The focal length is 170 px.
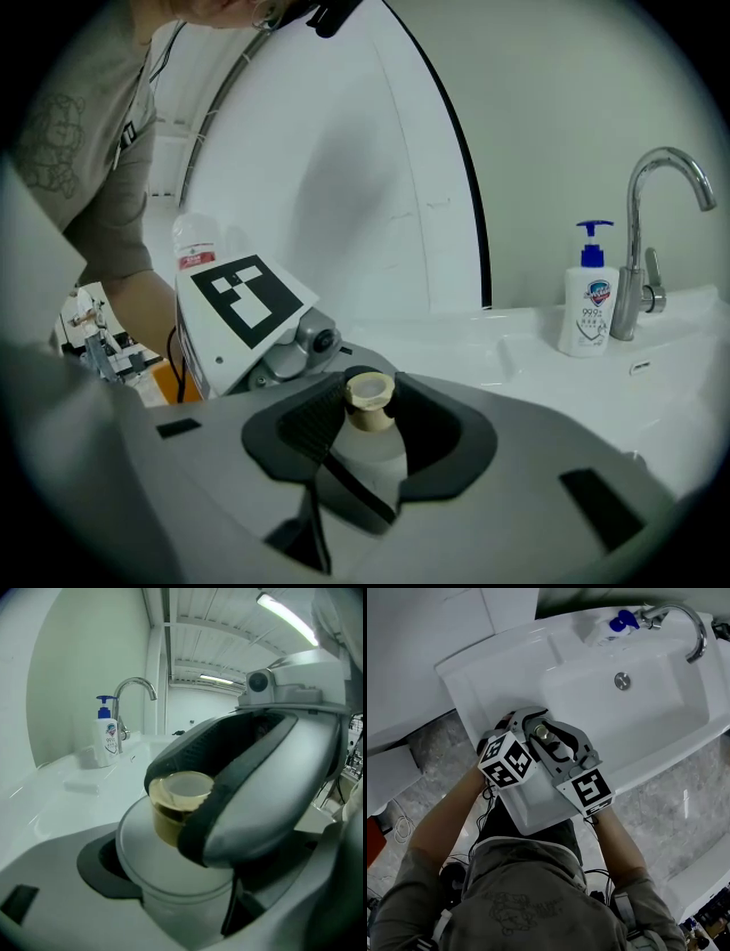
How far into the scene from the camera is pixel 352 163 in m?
0.330

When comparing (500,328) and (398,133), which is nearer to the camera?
(500,328)

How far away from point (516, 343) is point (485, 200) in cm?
31.8

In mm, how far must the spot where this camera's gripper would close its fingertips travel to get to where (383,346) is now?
215

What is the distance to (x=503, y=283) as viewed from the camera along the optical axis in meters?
0.346

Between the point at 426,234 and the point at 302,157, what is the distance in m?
0.414

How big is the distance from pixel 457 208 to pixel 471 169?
0.584ft

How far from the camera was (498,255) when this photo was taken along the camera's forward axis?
34.1 centimetres

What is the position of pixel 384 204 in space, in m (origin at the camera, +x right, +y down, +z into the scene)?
(0.034, -0.172, 0.318)

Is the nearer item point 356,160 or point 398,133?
point 398,133

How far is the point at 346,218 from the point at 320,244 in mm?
99

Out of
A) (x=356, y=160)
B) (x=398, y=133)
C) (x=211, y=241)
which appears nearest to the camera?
(x=398, y=133)

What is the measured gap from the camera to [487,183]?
0.316 meters

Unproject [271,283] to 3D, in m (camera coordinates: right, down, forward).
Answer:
(-0.064, -0.006, 0.106)

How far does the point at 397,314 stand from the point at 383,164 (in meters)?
0.308

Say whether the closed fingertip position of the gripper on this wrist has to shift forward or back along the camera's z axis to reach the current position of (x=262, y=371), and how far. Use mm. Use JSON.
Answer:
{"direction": "back", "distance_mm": 22}

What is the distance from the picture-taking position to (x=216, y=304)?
7.1 cm

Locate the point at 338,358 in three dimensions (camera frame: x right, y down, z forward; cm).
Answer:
(-2.4, 5.4, 13.5)

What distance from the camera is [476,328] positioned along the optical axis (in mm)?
254

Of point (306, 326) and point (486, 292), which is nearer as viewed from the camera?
point (306, 326)

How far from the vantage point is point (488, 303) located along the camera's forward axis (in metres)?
0.369

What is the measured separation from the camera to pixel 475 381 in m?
0.197

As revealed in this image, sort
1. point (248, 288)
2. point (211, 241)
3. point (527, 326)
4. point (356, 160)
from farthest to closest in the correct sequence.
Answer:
point (211, 241), point (356, 160), point (527, 326), point (248, 288)

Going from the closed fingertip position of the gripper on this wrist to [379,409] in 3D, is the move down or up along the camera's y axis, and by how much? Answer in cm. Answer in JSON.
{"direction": "down", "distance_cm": 2.0}

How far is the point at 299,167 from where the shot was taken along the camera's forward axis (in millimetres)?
409

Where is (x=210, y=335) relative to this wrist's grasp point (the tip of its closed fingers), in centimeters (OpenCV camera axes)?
(-6.7, -3.2, -4.4)

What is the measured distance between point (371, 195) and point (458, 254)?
0.207m
